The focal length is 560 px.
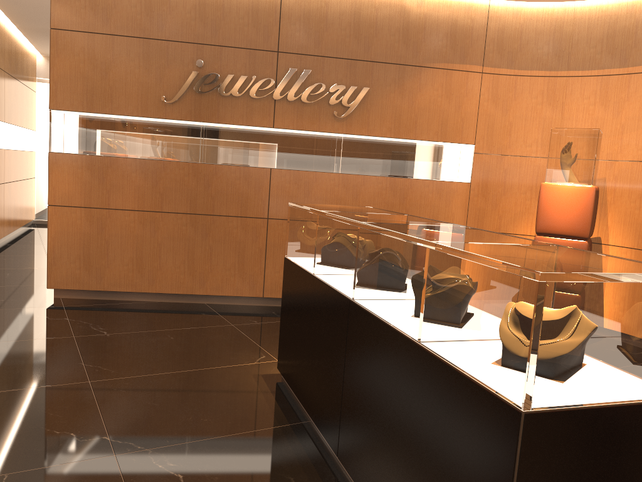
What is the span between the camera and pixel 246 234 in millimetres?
5721

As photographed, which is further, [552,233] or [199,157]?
[199,157]

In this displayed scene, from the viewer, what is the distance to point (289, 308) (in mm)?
3642

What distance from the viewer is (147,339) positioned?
4.50 meters

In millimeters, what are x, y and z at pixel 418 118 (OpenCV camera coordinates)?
(1017, -1273, 5803)

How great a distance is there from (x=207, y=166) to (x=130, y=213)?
0.89m

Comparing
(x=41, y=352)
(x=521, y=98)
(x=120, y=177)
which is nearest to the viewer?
(x=41, y=352)

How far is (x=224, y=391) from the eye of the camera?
358cm

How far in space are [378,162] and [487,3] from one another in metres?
1.98

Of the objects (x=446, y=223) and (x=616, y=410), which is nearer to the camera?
(x=616, y=410)

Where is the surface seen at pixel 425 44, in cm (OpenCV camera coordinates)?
(107, -202, 571)

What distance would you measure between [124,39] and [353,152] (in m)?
2.48

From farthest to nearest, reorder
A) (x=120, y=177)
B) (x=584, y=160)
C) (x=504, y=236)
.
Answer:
(x=120, y=177), (x=584, y=160), (x=504, y=236)

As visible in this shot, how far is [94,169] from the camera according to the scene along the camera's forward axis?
17.9 ft

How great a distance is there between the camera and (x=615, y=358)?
1548 mm

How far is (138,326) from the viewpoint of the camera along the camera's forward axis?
4.86 m

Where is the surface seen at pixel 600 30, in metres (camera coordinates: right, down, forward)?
(2.78, -2.09, 5.52)

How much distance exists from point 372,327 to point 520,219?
4119 mm

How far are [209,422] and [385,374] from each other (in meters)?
1.34

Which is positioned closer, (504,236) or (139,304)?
(504,236)

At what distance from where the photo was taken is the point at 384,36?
18.5ft

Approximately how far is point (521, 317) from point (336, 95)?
14.6 ft

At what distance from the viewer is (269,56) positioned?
18.1 feet
